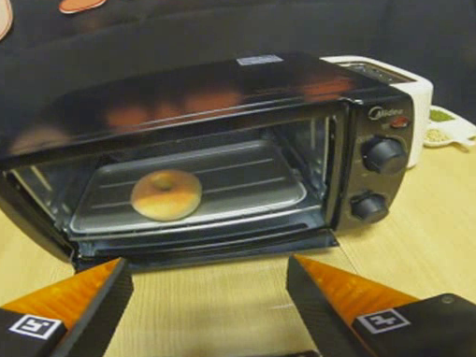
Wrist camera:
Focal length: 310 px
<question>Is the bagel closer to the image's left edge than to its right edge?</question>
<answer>Yes.</answer>
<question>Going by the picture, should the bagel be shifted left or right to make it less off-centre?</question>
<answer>Right.</answer>
